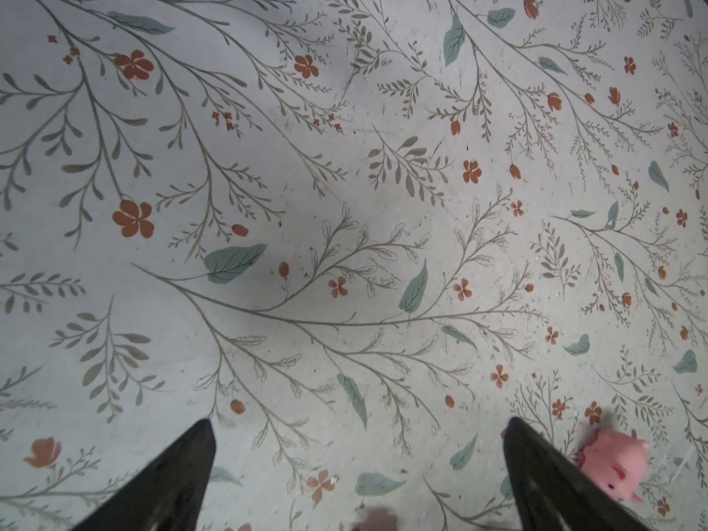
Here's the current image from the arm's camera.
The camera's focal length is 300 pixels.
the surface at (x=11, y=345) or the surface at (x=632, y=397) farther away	surface at (x=632, y=397)
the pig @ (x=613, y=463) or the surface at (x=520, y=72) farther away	surface at (x=520, y=72)
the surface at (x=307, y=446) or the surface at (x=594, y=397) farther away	surface at (x=594, y=397)
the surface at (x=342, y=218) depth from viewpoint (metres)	0.182
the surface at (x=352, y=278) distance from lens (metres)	0.181
